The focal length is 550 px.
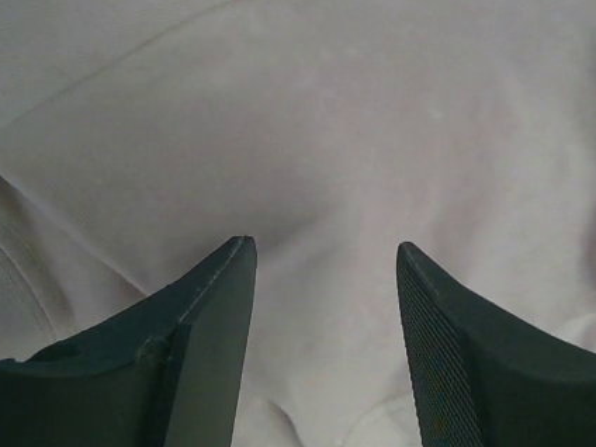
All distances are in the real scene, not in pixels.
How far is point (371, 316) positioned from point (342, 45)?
0.101 meters

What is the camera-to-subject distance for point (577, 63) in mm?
178

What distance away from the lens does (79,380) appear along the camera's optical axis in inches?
1.94

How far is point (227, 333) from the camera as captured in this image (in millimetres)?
114

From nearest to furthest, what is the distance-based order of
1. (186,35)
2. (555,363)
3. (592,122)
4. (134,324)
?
(555,363) → (134,324) → (186,35) → (592,122)

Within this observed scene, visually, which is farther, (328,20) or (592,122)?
(592,122)

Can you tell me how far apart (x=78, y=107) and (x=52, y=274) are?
51 millimetres

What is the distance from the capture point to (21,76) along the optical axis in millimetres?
122

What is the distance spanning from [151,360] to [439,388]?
0.148ft

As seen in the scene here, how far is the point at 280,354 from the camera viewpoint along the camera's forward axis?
0.195 m

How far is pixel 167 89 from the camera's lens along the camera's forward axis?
0.134 m

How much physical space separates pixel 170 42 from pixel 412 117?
77mm

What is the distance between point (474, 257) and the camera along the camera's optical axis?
20.5 centimetres

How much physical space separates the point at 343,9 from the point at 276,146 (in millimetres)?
42

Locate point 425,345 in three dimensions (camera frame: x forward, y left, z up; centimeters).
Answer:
(10.1, -2.3, -2.2)

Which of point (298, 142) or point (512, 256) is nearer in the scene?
point (298, 142)

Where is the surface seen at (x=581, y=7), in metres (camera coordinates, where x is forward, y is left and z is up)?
(0.169, -0.092, 0.070)

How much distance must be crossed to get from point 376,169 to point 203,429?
0.102 metres

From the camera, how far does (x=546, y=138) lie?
0.619 feet

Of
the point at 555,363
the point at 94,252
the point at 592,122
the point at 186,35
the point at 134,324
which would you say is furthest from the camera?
the point at 592,122

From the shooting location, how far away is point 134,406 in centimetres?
6.2

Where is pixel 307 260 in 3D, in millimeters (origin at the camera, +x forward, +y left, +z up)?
(181, -3, -12)

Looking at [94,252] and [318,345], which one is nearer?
[94,252]
